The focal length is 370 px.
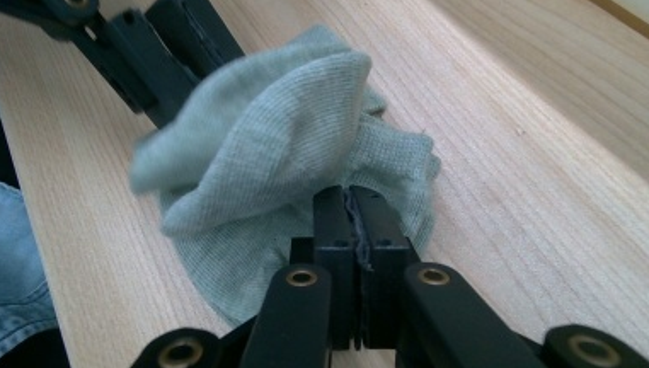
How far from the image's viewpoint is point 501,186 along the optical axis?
0.381 ft

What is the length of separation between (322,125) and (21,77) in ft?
0.52

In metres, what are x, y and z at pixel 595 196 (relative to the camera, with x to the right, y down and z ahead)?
(0.081, 0.004, 0.112)

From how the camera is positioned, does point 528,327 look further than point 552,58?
No

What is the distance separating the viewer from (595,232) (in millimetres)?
108

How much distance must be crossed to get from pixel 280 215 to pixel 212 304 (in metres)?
0.03

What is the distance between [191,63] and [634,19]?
0.15 metres

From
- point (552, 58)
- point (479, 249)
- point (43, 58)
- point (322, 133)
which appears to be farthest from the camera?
point (43, 58)

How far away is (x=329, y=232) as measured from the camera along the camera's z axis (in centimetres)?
7.3

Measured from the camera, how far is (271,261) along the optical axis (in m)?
0.10

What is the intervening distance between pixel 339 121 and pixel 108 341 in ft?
0.32

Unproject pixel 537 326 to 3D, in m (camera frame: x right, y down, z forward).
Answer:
(0.057, 0.038, 0.100)

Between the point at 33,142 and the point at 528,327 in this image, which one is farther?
the point at 33,142

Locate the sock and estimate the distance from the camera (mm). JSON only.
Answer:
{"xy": [278, 132], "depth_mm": 76}

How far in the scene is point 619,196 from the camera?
0.11 metres

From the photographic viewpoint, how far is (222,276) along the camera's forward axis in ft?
0.31

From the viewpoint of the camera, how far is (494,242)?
0.360 ft

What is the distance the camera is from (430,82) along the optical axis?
5.30 inches
